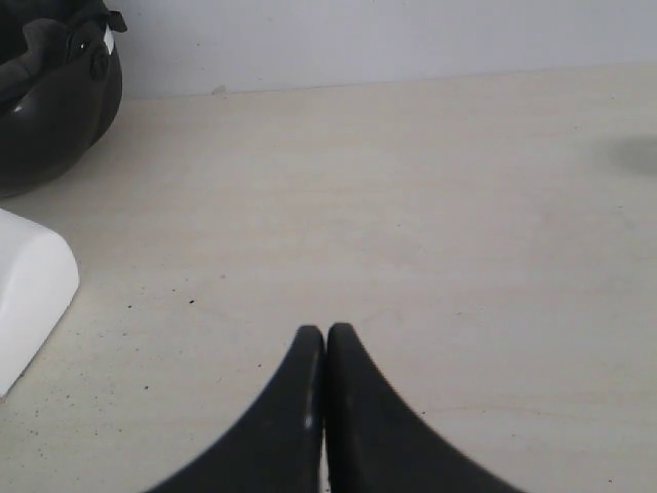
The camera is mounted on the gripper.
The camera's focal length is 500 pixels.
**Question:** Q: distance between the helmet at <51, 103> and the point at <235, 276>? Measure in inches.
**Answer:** 8.6

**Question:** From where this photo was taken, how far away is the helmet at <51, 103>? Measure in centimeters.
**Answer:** 43.2

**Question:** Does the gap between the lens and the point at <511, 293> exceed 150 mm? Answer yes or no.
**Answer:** yes

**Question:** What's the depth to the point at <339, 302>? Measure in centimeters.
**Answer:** 36.0

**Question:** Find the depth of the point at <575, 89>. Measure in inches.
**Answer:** 23.1

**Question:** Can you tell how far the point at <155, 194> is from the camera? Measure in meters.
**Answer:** 0.500

